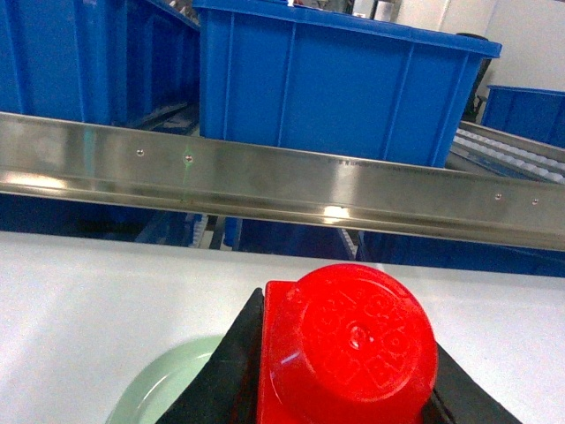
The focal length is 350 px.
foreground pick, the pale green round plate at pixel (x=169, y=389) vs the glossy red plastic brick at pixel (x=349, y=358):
The glossy red plastic brick
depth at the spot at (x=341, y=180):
443 millimetres
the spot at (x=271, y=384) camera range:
67 millimetres
